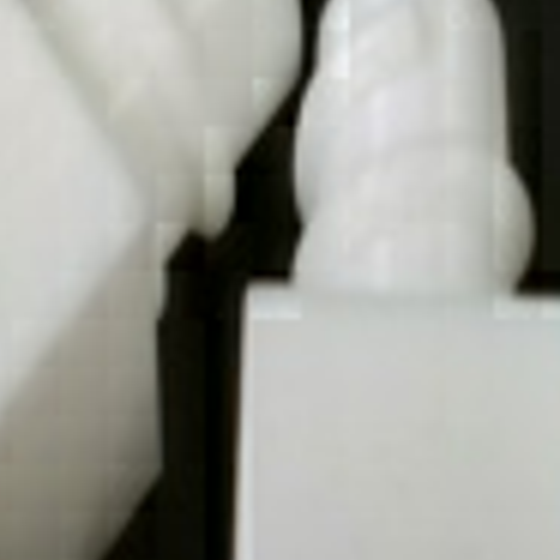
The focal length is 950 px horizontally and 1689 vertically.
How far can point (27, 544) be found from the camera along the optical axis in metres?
0.08

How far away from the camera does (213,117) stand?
9.1cm

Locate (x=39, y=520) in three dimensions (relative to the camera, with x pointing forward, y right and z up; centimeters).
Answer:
(7.6, -1.9, -1.1)

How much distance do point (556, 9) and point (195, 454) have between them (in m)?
0.06

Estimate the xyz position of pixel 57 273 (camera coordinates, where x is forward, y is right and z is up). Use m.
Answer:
(0.070, -0.016, 0.000)

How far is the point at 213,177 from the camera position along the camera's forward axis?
91mm

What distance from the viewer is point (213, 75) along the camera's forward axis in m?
0.09

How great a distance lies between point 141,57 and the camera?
86mm

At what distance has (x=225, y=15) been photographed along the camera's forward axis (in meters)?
0.09

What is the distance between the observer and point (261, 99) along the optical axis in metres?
0.10

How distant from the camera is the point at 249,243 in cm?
11.0

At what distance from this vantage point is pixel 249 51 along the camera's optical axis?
0.09 meters

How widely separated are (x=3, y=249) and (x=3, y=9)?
0.01m

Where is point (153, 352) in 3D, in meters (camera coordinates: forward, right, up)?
(0.082, -0.011, -0.003)
